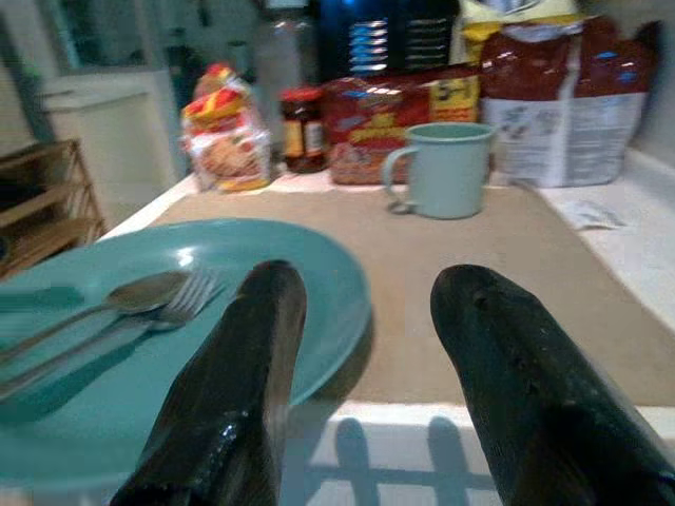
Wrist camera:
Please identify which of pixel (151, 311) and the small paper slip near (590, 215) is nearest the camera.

Pixel (151, 311) is in front.

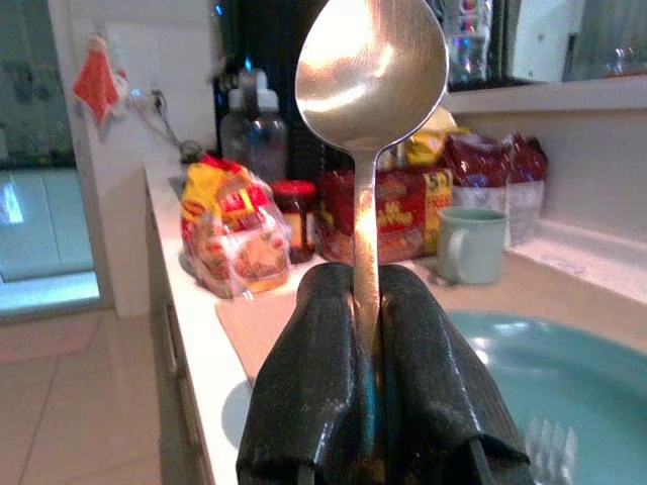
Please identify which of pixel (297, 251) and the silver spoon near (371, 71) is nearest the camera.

The silver spoon near (371, 71) is in front.

